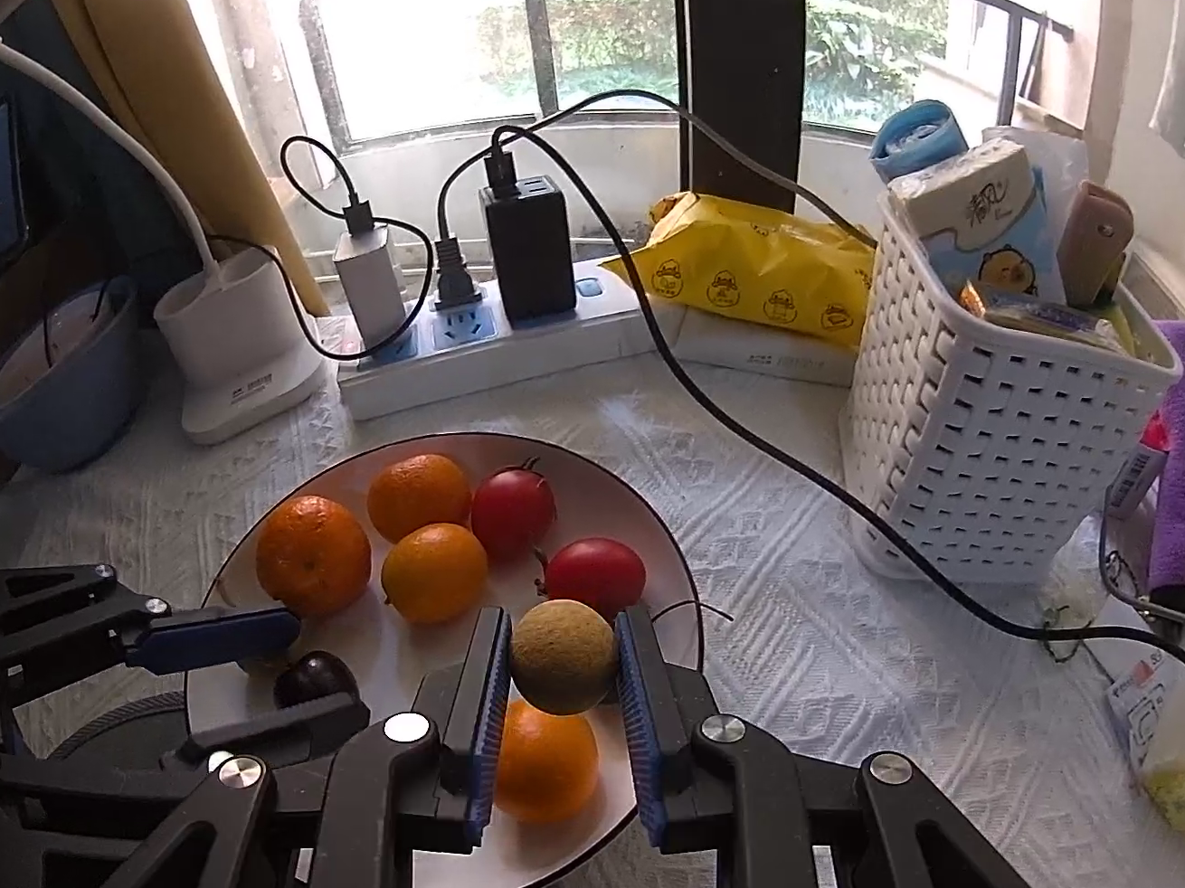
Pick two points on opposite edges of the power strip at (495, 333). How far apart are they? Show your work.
True size ≈ 16.2 cm
Opposite edges: (337, 372), (636, 299)
Size in the image = sqrt((636 - 337)^2 + (372 - 299)^2) = 308 px
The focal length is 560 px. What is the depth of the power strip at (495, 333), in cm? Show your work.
Depth = focal length * true size / size in the image = 560 * 16.2 / 308 = 29.5 cm
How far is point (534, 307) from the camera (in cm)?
27.4
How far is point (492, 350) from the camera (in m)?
0.274
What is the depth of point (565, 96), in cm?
144.0
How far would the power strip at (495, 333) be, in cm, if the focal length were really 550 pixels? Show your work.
Depth = focal length * true size / size in the image = 550 * 16.2 / 308 = 28.9 cm
